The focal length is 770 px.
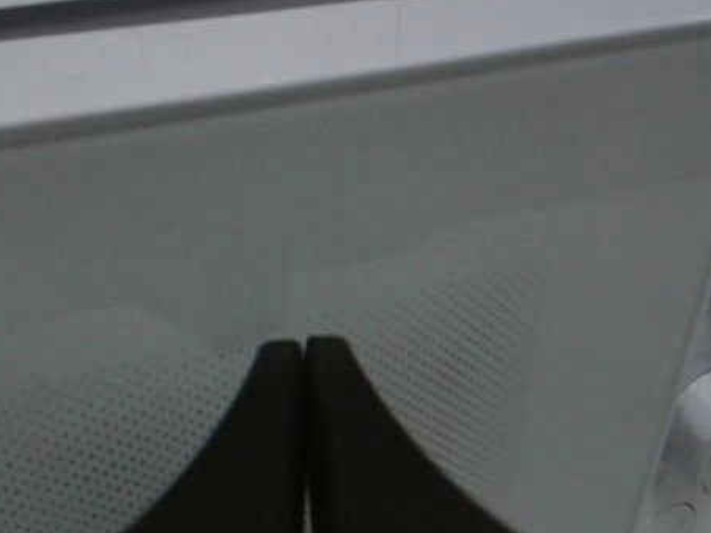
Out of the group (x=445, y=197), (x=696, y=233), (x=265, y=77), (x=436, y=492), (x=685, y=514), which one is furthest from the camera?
(x=685, y=514)

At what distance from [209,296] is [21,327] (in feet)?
0.088

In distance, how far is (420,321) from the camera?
0.454ft

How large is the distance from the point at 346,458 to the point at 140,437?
1.99 inches

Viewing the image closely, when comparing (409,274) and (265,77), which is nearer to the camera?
(265,77)

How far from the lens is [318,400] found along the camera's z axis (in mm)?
98

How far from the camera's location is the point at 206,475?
82 millimetres

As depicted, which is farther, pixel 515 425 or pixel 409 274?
pixel 515 425

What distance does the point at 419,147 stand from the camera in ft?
0.396

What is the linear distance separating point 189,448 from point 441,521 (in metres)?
0.066

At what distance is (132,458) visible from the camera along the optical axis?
124mm

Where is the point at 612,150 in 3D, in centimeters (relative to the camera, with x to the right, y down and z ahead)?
(4.5, -2.0, 13.8)

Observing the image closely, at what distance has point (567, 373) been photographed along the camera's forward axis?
16.4 cm

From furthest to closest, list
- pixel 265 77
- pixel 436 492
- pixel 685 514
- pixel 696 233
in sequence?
pixel 685 514, pixel 696 233, pixel 265 77, pixel 436 492

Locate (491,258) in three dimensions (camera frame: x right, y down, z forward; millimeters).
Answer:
(24, -1, 138)

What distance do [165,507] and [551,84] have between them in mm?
88

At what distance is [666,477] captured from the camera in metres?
0.272

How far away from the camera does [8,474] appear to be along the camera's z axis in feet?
0.379

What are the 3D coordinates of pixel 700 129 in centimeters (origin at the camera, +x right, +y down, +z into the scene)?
(6.2, -2.5, 14.5)

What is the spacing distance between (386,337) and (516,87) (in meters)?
0.047

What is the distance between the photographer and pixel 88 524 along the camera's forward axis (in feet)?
0.415

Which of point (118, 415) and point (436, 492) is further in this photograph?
point (118, 415)
